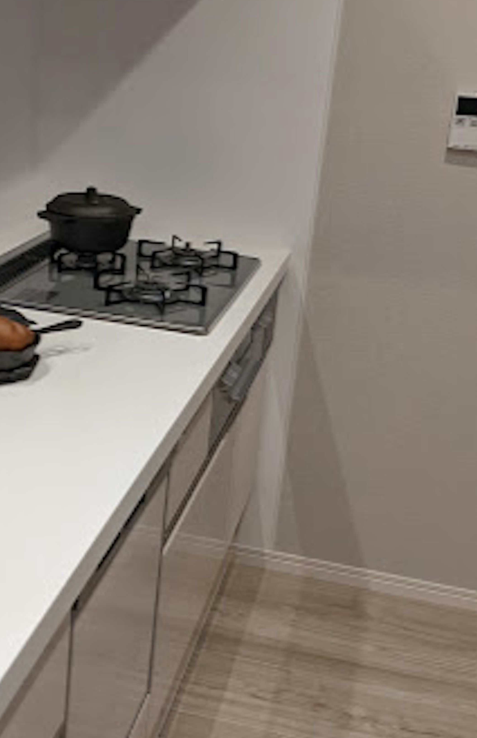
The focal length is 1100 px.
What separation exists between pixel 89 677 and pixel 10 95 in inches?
62.7

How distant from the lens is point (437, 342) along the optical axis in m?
2.81

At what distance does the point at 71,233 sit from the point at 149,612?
914mm

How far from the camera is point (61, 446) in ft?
5.03

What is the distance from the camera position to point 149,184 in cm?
280

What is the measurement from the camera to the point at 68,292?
2.25 metres

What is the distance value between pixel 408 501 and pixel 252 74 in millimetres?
1203

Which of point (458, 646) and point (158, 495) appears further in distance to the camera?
point (458, 646)

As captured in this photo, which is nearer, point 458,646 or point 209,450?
point 209,450

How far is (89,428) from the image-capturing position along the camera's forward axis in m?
1.60

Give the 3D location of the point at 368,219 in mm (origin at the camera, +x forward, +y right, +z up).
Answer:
(2744, 327, 377)

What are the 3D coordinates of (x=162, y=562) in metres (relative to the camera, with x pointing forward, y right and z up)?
(1.89, -0.13, -0.33)

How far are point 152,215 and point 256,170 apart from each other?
0.30 meters

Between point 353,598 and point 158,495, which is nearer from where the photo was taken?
point 158,495

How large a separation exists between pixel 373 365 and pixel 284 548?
612 mm

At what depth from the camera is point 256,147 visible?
2.71 metres

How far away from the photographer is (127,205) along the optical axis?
2453mm

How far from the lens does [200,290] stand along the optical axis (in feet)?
7.46

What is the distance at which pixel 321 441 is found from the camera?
2.97 meters

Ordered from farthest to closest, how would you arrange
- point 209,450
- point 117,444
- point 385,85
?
1. point 385,85
2. point 209,450
3. point 117,444

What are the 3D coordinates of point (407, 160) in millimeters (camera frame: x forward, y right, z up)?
(2674, 415, 512)

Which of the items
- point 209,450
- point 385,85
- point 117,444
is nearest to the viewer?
point 117,444

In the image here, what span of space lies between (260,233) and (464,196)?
0.52 meters
